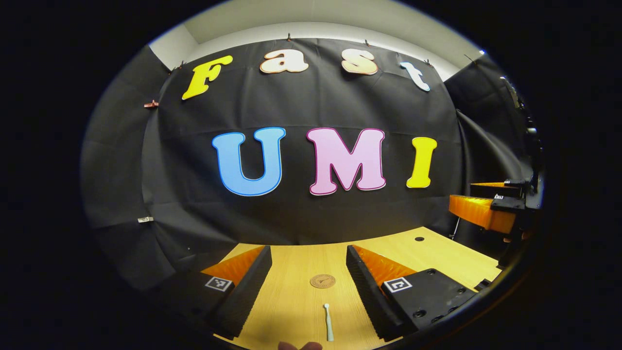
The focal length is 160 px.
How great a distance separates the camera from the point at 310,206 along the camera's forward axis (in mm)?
692

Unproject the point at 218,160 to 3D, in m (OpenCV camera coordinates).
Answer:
(-0.419, -0.095, 0.617)

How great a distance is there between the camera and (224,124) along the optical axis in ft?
1.968

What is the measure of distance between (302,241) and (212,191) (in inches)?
21.22

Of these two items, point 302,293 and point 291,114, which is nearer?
point 302,293

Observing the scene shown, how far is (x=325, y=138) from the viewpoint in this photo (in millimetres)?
631

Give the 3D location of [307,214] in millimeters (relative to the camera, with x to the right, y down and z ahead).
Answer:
(-14, 190, 705)

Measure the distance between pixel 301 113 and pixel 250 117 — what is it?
224 mm

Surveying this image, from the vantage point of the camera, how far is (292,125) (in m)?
0.622

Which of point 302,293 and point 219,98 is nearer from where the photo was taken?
point 302,293

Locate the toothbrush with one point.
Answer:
(328,322)

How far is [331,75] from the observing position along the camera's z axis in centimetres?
59.4

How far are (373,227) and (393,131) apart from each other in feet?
1.830

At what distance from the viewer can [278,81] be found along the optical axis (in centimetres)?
58.9

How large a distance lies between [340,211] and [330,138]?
0.379m

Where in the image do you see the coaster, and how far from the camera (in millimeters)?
[323, 281], 441 millimeters

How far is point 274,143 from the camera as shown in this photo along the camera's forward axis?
621mm

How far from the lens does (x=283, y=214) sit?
69.9 cm

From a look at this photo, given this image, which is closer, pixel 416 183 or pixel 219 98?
pixel 219 98
